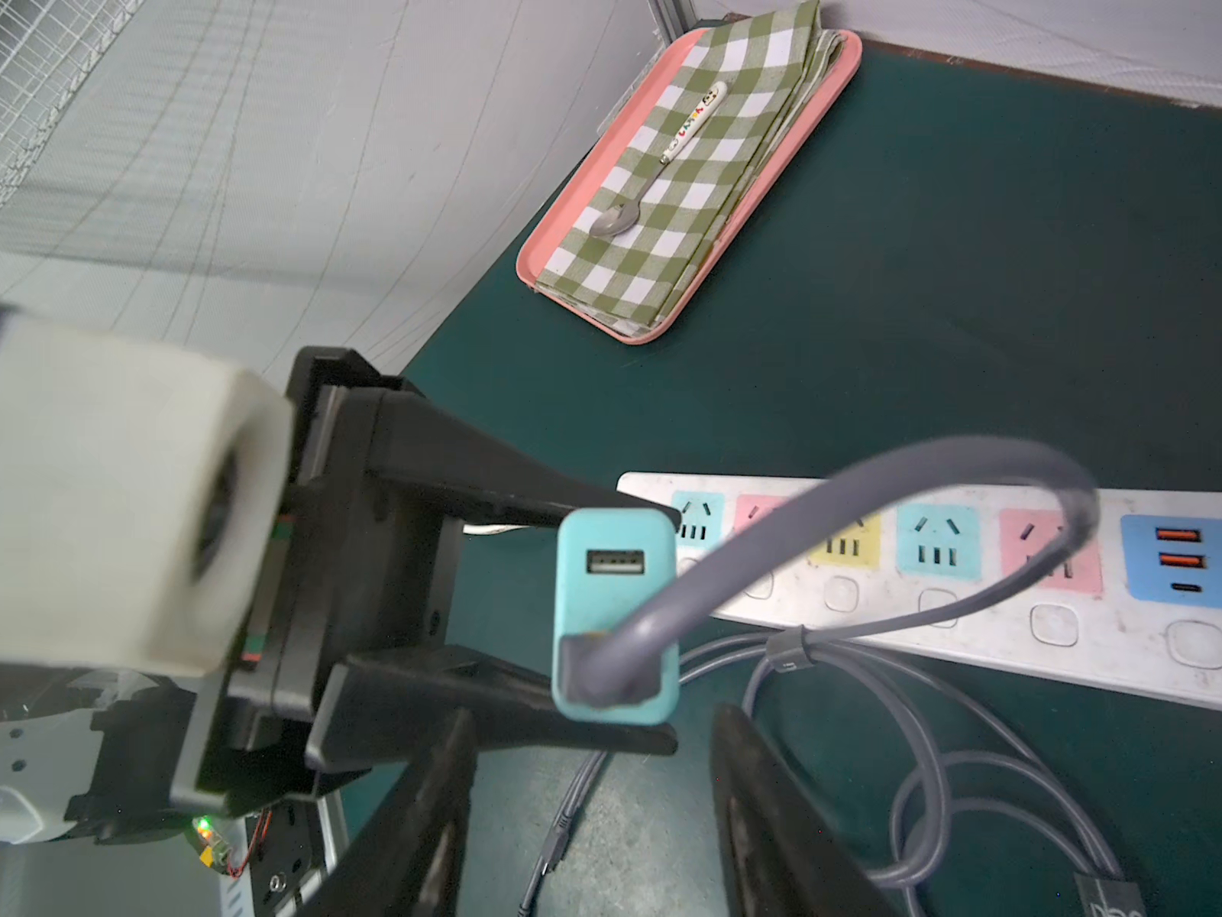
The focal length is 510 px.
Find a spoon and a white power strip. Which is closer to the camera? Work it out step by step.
Spoon: at (619, 218), depth ≈ 49.5 cm
White power strip: at (1169, 613), depth ≈ 21.0 cm
Comparison: 21.0 < 49.5
Answer: white power strip
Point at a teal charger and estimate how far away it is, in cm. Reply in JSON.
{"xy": [614, 545], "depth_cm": 10.5}
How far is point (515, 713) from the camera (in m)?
0.12
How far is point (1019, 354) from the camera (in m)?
0.30
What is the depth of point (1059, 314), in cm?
29.7
